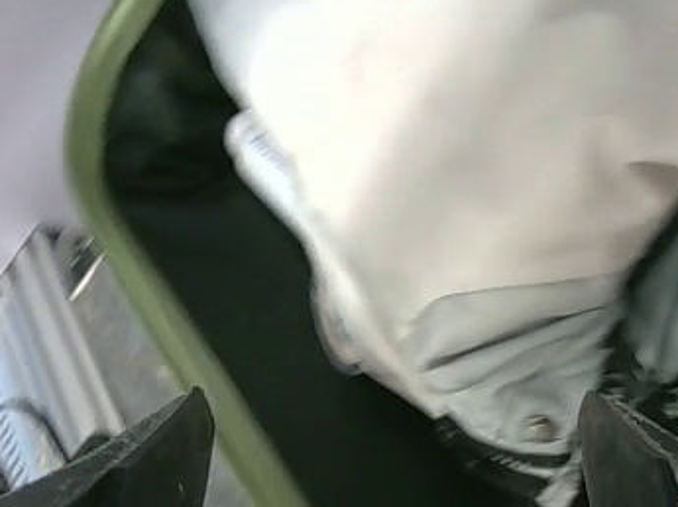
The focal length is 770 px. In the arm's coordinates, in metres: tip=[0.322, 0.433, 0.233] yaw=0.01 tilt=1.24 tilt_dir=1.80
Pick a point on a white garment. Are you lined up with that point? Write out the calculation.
White garment: pixel (498, 42)
Going straight down, the gripper lands at: (529, 446)
Error right in the image ≈ -0.003 m
Error up in the image ≈ 0.125 m
Image right, in the arm's axes = (cos(yaw), sin(yaw)) = (cos(0.01), sin(0.01)) = (1.000, 0.010)
Image up, in the arm's axes = (-sin(yaw), cos(yaw)) = (-0.010, 1.000)
Move = error right × image right + error up × image up = -0.003 × (1.000, 0.010) + 0.125 × (-0.010, 1.000) = (-0.004, 0.125) m
New position = tip + move = (0.322, 0.433) + (-0.004, 0.125) = (0.318, 0.558) m
Distance to move = √((-0.004)² + 0.125²) = 0.125 m
Lined up (within 0.02 m)? 0.125 ≥ 0.02, so no
